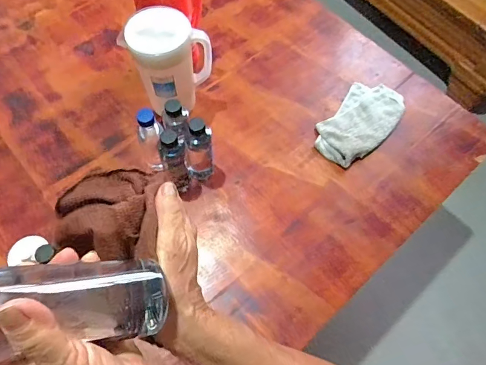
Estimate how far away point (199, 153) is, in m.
0.753
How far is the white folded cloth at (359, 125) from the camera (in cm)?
90.6
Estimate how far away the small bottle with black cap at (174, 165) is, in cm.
77.3
